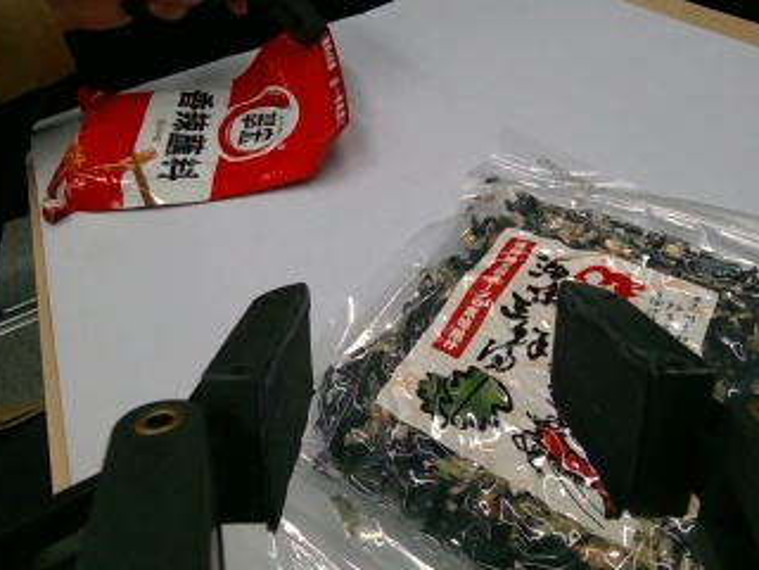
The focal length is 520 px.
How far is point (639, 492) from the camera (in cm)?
7.3
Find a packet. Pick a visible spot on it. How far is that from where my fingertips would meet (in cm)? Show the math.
Where the fingertips would meet: pixel (431, 315), depth ≈ 11.2 cm
Packet: pixel (193, 146), depth ≈ 36.8 cm
Forward = object depth - fingertip depth = 36.8 - 11.2 = 25.6 cm
Right of the fingertips ≈ -15.0 cm
Down from the fingertips ≈ -10.6 cm
Straight-line distance = √(forward² + right² + down²) = √(25.6² + (-15.0)² + (-10.6)²) = 31.5 cm
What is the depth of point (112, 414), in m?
0.234
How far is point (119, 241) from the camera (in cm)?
31.6
